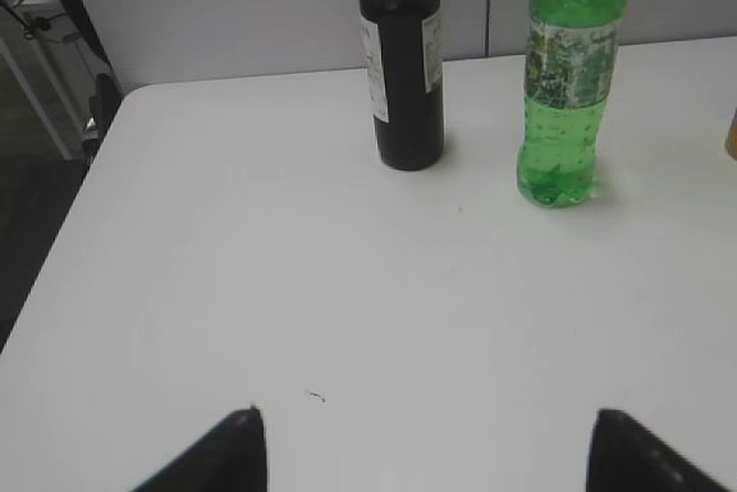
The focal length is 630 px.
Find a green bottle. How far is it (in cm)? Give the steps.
Pixel: (572, 32)
Edges: (526, 99), (604, 105)
Apparent span = sqrt((604 - 526)^2 + (105 - 99)^2) = 78 px
Real span: about 5.1 cm
Depth = focal length * real span / apparent span = 630 * 5.1 / 78 = 41.2 cm
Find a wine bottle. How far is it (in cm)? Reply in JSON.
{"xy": [402, 28], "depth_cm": 43.6}
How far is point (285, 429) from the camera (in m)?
0.36
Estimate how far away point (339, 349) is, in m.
0.40
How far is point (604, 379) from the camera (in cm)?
37.7
